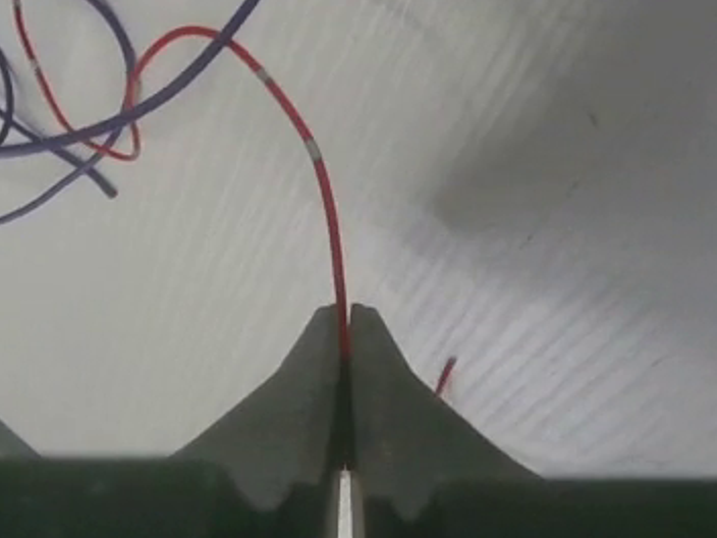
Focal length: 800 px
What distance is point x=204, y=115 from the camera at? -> Its depth is about 0.173 m.
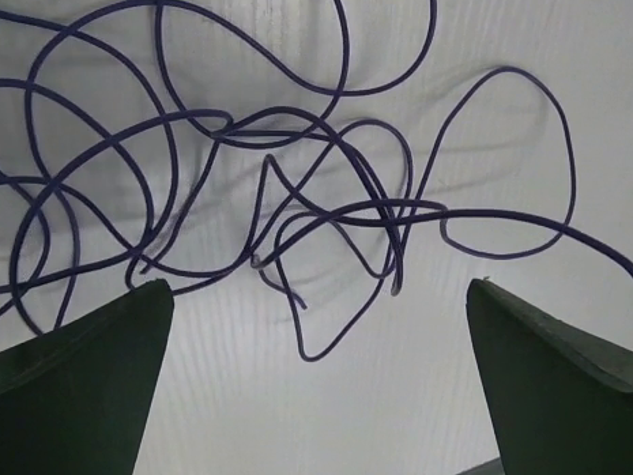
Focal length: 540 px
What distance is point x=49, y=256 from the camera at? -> Its depth is about 0.164 m.
